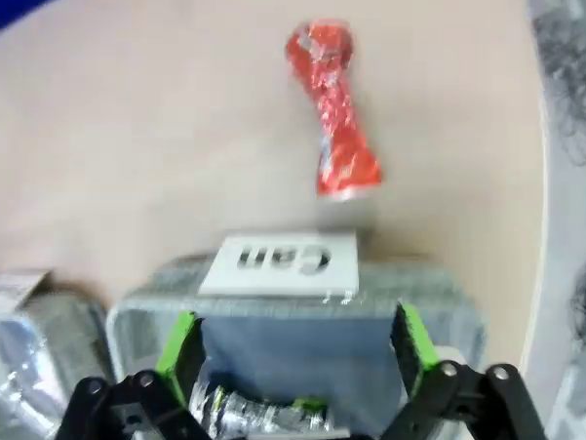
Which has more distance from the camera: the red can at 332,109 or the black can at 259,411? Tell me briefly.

It would be the black can.

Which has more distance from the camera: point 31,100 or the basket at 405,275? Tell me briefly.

It would be point 31,100.

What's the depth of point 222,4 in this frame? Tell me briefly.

The depth is 0.276 m.

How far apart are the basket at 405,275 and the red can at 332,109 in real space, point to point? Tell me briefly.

Somewhere around 0.134 m.

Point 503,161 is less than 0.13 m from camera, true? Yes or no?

no

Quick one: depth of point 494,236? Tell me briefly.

Its depth is about 0.282 m.

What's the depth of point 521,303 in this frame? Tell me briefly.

Close to 0.288 m.

